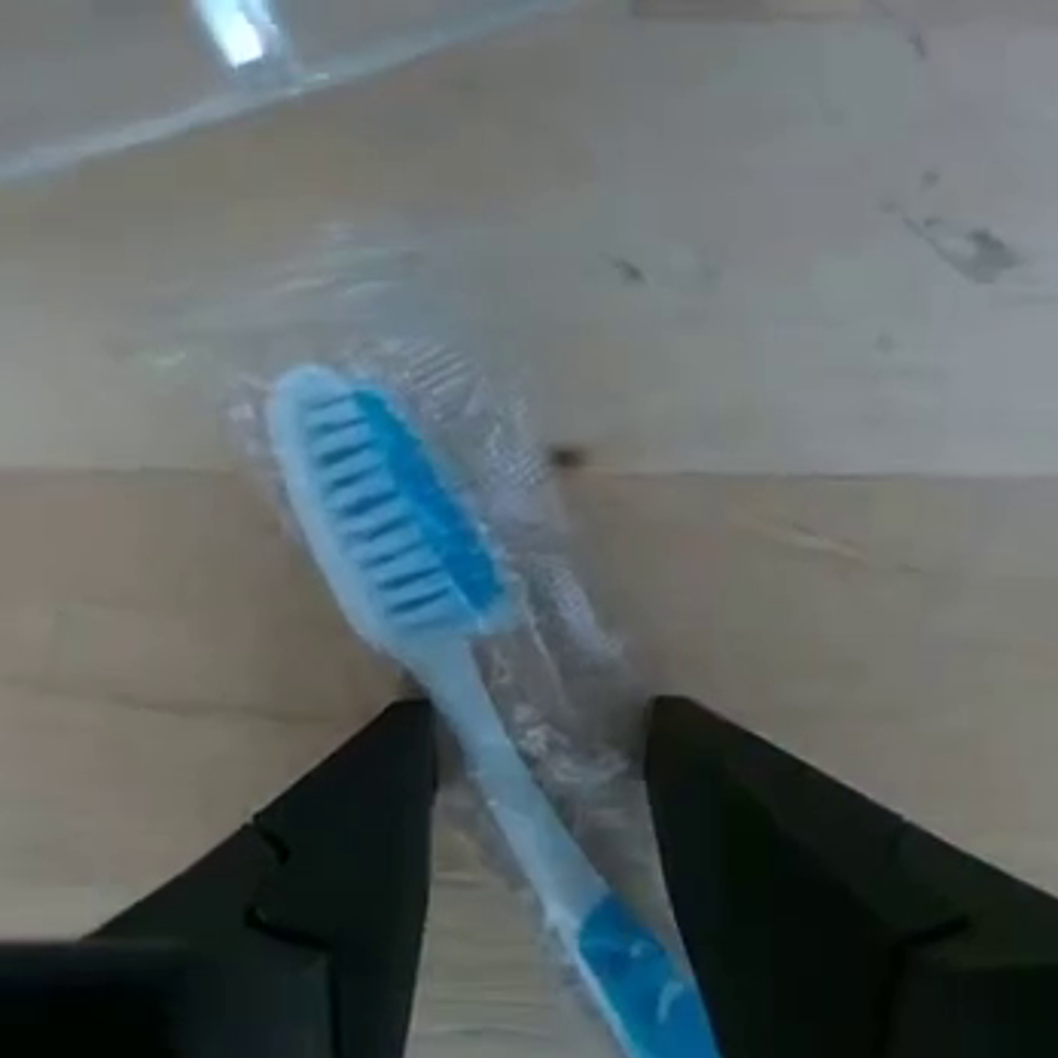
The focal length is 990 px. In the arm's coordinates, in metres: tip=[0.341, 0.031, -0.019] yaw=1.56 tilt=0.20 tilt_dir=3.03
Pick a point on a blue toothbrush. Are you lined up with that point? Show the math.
Blue toothbrush: pixel (385, 535)
Going straight down, the gripper lands at: (532, 730)
Gap right in the picture ≈ -0.015 m
Gap up in the picture ≈ 0.024 m
Picture right, in the arm's axes = (cos(yaw), sin(yaw)) = (cos(1.56), sin(1.56)) = (0.011, 1.000)
Picture up, in the arm's axes = (-sin(yaw), cos(yaw)) = (-1.000, 0.011)
Move = gap right * picture right + gap up * picture up = -0.015 * (0.011, 1.000) + 0.024 * (-1.000, 0.011) = (-0.024, -0.015) m
New position = tip + move = (0.341, 0.031) + (-0.024, -0.015) = (0.317, 0.016) m
Distance to move = sqrt((-0.024)^2 + (-0.015)^2) = 0.028 m
Lined up (within 0.02 m)? 0.028 >= 0.02, so no
